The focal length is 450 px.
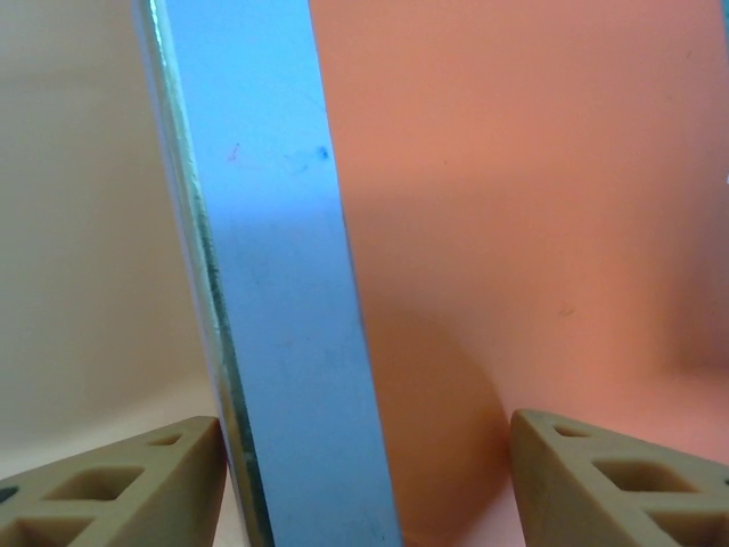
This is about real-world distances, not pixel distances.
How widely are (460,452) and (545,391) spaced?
25mm

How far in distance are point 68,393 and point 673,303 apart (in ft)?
0.542

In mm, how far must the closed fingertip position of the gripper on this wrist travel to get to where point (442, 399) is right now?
18

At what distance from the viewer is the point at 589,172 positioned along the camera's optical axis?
0.110 m

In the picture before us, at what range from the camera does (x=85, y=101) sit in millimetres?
119

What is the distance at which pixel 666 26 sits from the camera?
0.378ft

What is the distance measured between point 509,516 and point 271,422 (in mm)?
62

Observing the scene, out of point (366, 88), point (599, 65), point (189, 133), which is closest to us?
point (189, 133)

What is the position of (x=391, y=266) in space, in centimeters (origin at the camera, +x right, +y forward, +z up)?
(0.6, 9.1, 0.1)

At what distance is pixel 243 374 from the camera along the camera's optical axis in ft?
0.227

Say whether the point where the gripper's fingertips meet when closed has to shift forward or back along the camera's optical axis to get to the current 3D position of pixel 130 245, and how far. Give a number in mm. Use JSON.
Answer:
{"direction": "forward", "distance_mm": 29}

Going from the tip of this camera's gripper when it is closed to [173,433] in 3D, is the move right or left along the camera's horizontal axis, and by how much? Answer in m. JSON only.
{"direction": "left", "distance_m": 0.036}

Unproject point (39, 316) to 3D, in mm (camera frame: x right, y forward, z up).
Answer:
(-84, 115, -12)

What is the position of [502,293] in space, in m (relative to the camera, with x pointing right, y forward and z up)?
(0.032, 0.100, -0.005)

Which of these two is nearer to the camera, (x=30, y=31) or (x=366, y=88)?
(x=366, y=88)

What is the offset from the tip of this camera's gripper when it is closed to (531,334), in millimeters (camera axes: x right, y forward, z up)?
(39, 9, 19)

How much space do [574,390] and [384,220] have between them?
63 millimetres

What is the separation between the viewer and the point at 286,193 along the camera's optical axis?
7.2cm

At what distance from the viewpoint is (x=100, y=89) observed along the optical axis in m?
0.120

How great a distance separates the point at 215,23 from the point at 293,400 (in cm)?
6.0

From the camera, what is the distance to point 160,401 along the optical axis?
124mm

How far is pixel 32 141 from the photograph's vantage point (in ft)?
0.376

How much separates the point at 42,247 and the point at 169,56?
79 mm

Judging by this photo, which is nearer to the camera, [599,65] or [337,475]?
[337,475]

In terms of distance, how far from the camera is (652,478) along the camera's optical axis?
0.069 m

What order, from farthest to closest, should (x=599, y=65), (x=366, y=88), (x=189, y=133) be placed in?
1. (x=599, y=65)
2. (x=366, y=88)
3. (x=189, y=133)
